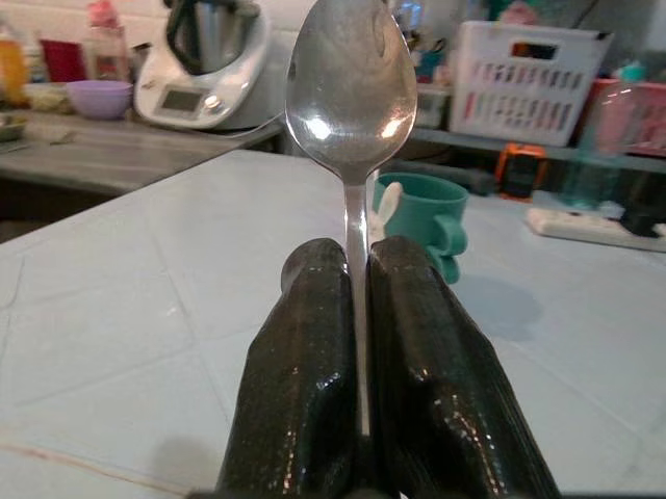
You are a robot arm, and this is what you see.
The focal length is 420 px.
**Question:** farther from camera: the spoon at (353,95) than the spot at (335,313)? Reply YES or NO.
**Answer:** YES

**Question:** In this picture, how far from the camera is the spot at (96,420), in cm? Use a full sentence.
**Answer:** The camera is separated from the spot at (96,420) by 21.0 centimetres.

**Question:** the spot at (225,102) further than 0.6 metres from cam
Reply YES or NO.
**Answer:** YES

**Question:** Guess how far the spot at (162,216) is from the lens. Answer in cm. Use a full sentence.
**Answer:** From where the picture was taken, the spot at (162,216) is about 47.8 centimetres away.

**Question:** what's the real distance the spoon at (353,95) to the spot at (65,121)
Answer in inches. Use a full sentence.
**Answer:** The 3D distance between the spoon at (353,95) and the spot at (65,121) comes to 41.3 inches.

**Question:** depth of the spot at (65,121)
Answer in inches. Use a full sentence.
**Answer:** The spot at (65,121) appears at a camera distance of 37.2 inches.

